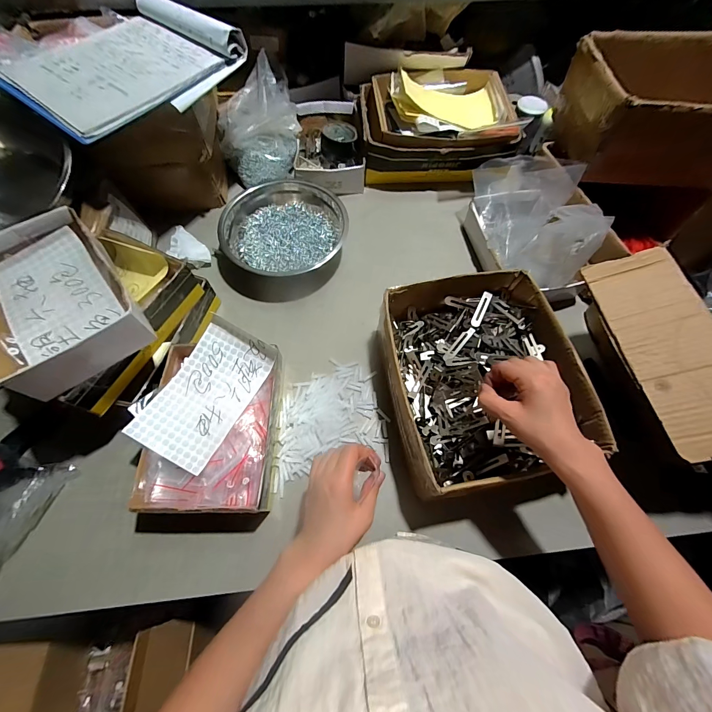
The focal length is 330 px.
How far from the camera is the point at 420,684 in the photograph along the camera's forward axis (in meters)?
0.22

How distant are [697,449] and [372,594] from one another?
0.41 m

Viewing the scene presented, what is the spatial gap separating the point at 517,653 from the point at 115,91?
2.699 feet

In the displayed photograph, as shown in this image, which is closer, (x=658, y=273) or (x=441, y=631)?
(x=441, y=631)

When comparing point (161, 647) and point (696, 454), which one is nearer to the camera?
point (696, 454)

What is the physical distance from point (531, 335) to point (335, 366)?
1.103ft

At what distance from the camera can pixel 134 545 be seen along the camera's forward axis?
47.7cm

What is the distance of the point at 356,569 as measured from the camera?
0.33 meters

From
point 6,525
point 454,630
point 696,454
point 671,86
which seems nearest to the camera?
point 454,630

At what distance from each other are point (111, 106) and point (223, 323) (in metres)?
0.36

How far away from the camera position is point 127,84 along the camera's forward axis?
51.7 centimetres

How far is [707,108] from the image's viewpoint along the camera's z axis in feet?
1.64

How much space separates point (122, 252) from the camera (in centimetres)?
56.0

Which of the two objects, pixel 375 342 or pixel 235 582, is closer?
pixel 235 582

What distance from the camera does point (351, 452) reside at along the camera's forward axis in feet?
1.29

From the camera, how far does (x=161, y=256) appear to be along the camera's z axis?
522 millimetres

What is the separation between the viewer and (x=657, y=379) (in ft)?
1.41

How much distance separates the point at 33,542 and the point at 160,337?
1.110 feet

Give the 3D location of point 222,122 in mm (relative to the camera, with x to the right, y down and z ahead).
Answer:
(-290, -507, 725)

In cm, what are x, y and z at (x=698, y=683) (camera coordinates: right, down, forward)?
(22.5, 21.5, 21.9)

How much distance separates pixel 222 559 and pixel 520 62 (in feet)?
3.81

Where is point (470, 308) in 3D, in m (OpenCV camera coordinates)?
(0.199, -0.083, 0.578)

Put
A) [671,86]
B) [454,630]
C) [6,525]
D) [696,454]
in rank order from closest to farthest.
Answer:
1. [454,630]
2. [696,454]
3. [6,525]
4. [671,86]
